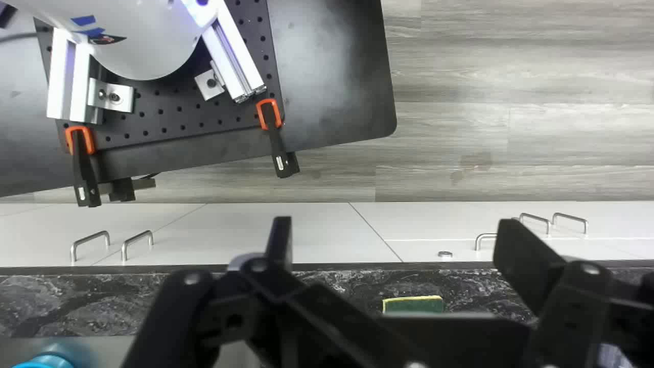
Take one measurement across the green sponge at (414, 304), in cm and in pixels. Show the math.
Physical size ≈ 8.5 cm
Endpoints: (382, 304), (443, 304)
Apparent size = 443 − 382 = 61 px
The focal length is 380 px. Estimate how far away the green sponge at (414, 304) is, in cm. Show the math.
Distance from the camera = focal length × physical size / apparent size = 380 × 8.5 / 61 = 53.0 cm
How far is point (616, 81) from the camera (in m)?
1.439
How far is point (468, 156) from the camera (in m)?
1.422
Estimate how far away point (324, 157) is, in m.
1.392
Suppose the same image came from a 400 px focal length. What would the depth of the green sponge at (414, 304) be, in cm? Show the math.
Distance from the camera = focal length × physical size / apparent size = 400 × 8.5 / 61 = 55.7 cm
